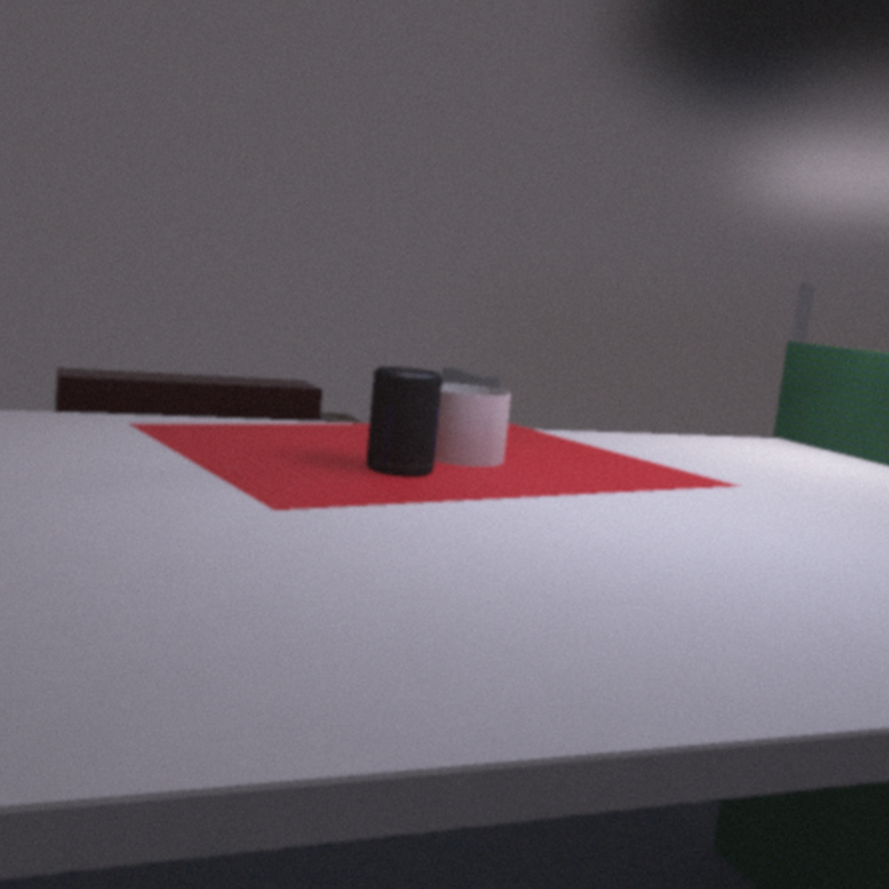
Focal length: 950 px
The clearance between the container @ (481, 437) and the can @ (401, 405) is 0.048 m.
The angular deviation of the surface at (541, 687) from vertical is 90°.
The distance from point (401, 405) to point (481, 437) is 0.149 m.
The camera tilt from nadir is 81°.
